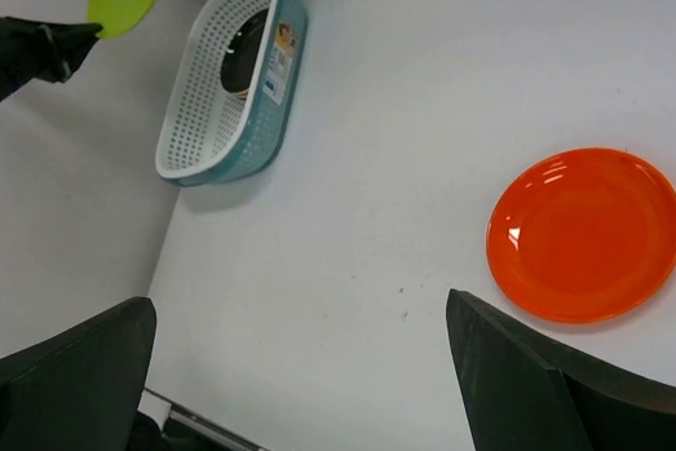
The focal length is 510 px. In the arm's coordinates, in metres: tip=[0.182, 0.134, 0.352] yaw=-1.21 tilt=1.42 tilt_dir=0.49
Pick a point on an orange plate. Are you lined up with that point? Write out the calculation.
Orange plate: pixel (587, 229)
Spot straight below the gripper: (620, 424)
Offset right in the image ~ 0.018 m (measured parallel to the ground, though from here the point appears left of the landing spot)
Offset up in the image ~ 0.148 m
Image right, in the arm's axes = (cos(yaw), sin(yaw)) = (cos(-1.21), sin(-1.21)) = (0.353, -0.936)
Image up, in the arm's axes = (-sin(yaw), cos(yaw)) = (0.936, 0.353)
Move = offset right * image right + offset up * image up = 0.018 * (0.353, -0.936) + 0.148 * (0.936, 0.353) = (0.145, 0.035) m
Target = tip + move = (0.182, 0.134) + (0.145, 0.035) = (0.327, 0.169) m
Distance to move = sqrt(0.145**2 + 0.035**2) = 0.149 m
Lined up (within 0.02 m)? 0.149 >= 0.02, so no
